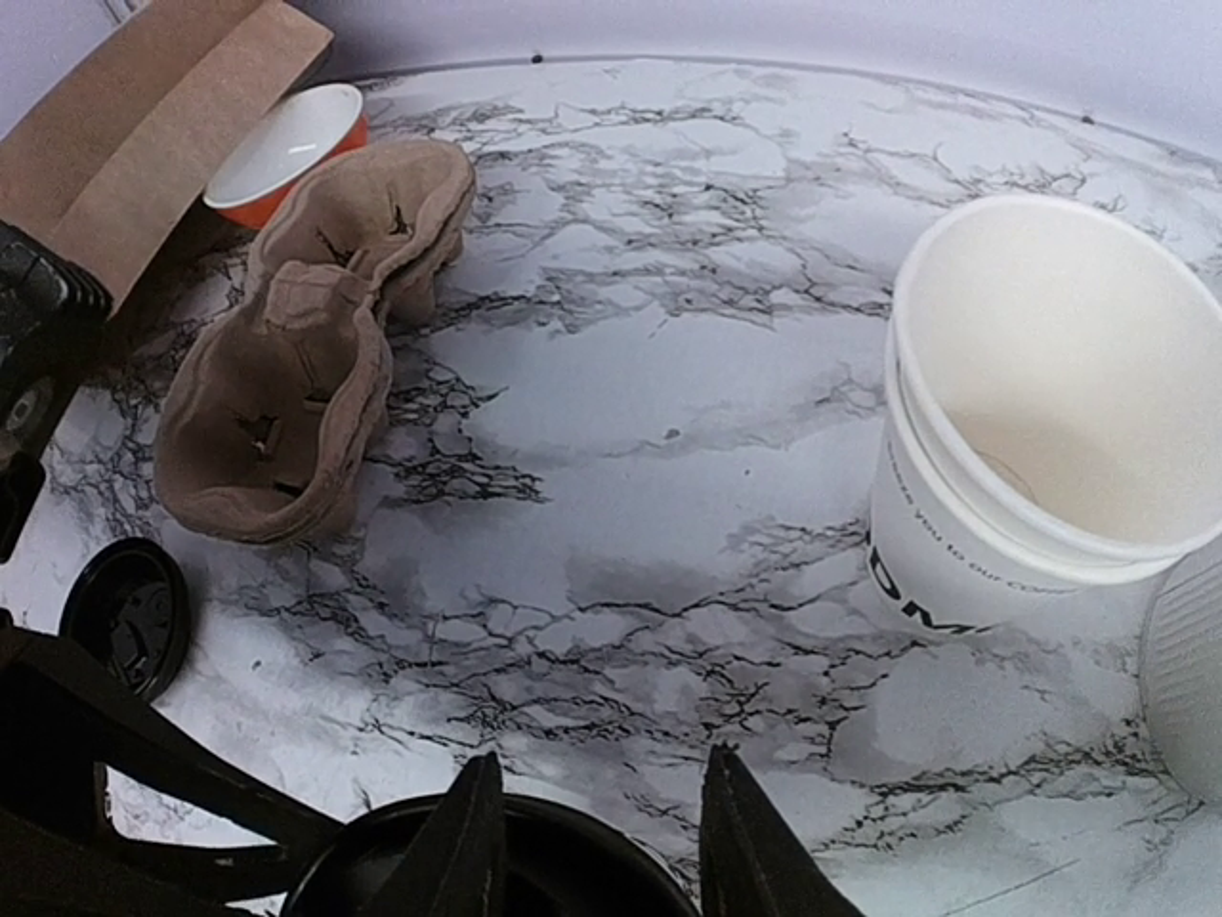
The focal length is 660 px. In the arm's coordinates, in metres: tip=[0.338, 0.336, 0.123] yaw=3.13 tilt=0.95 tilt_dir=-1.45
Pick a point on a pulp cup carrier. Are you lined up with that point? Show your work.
Pulp cup carrier: pixel (306, 363)
Going straight down, the gripper lands at: (668, 776)
Error right in the picture ≈ -0.146 m
Error up in the picture ≈ 0.163 m
Picture right, in the arm's axes = (cos(yaw), sin(yaw)) = (cos(3.13), sin(3.13)) = (-1.000, 0.012)
Picture up, in the arm's axes = (-sin(yaw), cos(yaw)) = (-0.012, -1.000)
Move = error right × picture right + error up × picture up = -0.146 × (-1.000, 0.012) + 0.163 × (-0.012, -1.000) = (0.144, -0.165) m
New position = tip + move = (0.338, 0.336) + (0.144, -0.165) = (0.482, 0.171) m
Length of the move = √(0.144² + (-0.165)²) = 0.219 m
Lined up (within 0.02 m)? 0.219 ≥ 0.02, so no
